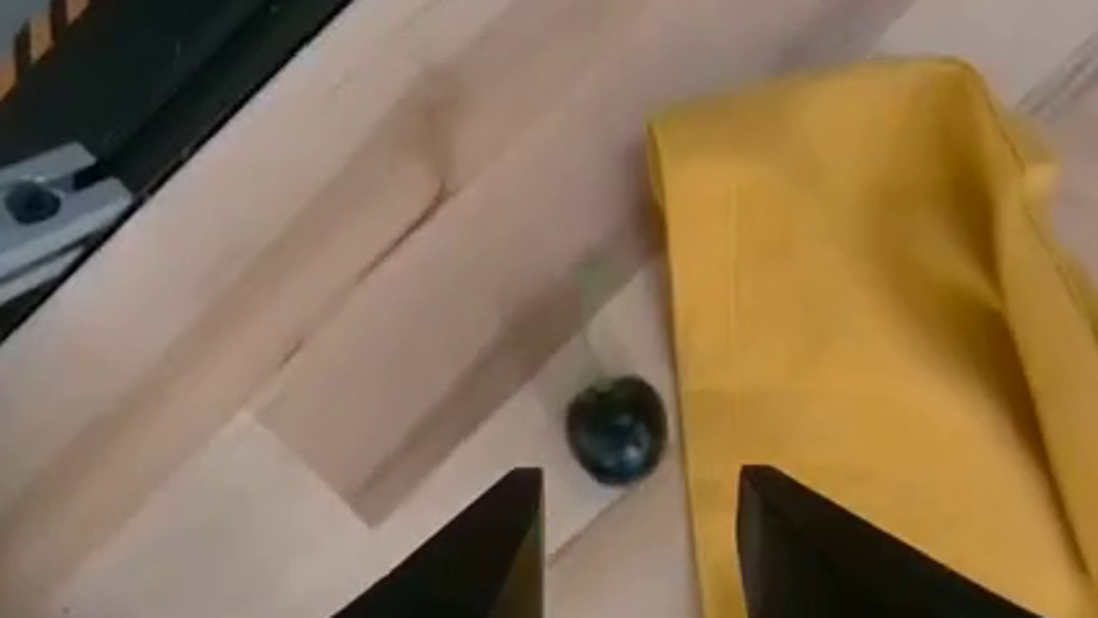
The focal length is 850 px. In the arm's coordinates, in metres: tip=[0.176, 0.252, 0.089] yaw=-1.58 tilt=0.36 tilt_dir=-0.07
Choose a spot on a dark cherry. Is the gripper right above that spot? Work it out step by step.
Dark cherry: pixel (616, 411)
Spot straight below the gripper: (612, 439)
Gap right in the image ≈ 0.001 m
Gap up in the image ≈ 0.007 m
Image right, in the arm's axes = (cos(yaw), sin(yaw)) = (cos(-1.58), sin(-1.58)) = (-0.009, -1.000)
Image up, in the arm's axes = (-sin(yaw), cos(yaw)) = (1.000, -0.009)
Move = gap right * image right + gap up * image up = 0.001 * (-0.009, -1.000) + 0.007 * (1.000, -0.009) = (0.007, -0.001) m
New position = tip + move = (0.176, 0.252) + (0.007, -0.001) = (0.183, 0.251) m
Distance to move = sqrt(0.007^2 + (-0.001)^2) = 0.007 m
Lined up (within 0.02 m)? 0.007 < 0.02, so yes
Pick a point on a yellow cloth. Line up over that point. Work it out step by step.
Yellow cloth: pixel (909, 357)
Spot straight below the gripper: (612, 439)
Gap right in the image ≈ 0.067 m
Gap up in the image ≈ 0.020 m
Image right, in the arm's axes = (cos(yaw), sin(yaw)) = (cos(-1.58), sin(-1.58)) = (-0.009, -1.000)
Image up, in the arm's axes = (-sin(yaw), cos(yaw)) = (1.000, -0.009)
Move = gap right * image right + gap up * image up = 0.067 * (-0.009, -1.000) + 0.020 * (1.000, -0.009) = (0.019, -0.067) m
New position = tip + move = (0.176, 0.252) + (0.019, -0.067) = (0.195, 0.185) m
Distance to move = sqrt(0.019^2 + (-0.067)^2) = 0.070 m
Lined up before moving (within 0.02 m)? 0.070 >= 0.02, so no
